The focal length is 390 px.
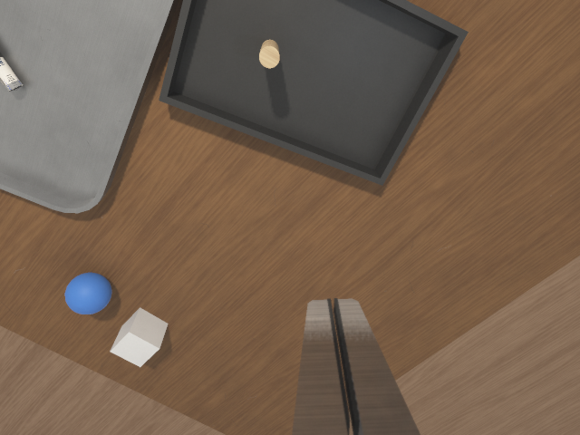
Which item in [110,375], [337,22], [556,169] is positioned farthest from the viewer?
[110,375]

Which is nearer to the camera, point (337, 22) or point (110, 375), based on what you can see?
point (337, 22)

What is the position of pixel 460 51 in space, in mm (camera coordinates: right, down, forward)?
(170, -165, 382)

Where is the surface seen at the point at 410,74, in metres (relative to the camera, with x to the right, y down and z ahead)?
(0.122, -0.144, 0.388)

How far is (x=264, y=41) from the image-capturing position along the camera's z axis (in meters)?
0.369

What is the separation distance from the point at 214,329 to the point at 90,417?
1462mm

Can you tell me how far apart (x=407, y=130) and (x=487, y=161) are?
0.121 metres

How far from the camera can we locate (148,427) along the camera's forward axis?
1.669 meters

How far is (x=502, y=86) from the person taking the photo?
40.0 centimetres

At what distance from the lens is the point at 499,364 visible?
5.143 ft

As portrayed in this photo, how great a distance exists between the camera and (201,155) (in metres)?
0.424

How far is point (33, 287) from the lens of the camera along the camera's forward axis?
0.500 m

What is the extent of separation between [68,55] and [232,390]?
502 mm

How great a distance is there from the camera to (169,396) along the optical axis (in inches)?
24.02

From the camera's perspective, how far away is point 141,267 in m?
0.491

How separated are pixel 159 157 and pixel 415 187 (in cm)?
29.2

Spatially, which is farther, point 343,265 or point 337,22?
point 343,265
